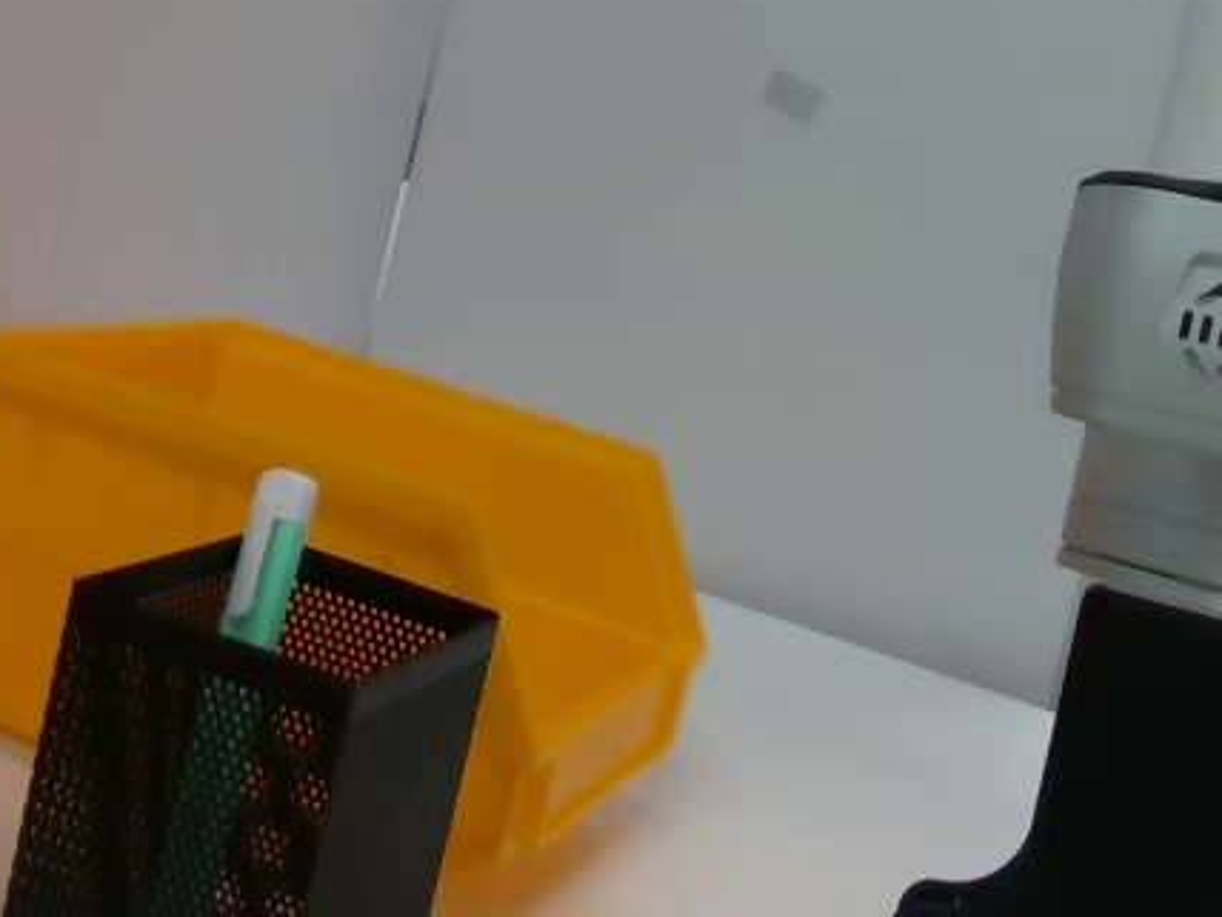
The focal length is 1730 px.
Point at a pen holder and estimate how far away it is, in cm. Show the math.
Location: (218, 775)
Edge pixels: (46, 709), (454, 796)
Span in the image = √((454 - 46)² + (796 - 709)²) = 417 px
Real span ≈ 9.3 cm
Distance from the camera = focal length · real span / span in the image = 1730 · 9.3 / 417 = 38.6 cm
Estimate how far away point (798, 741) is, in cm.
71.4
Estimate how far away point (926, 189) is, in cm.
91.0
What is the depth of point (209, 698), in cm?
36.2
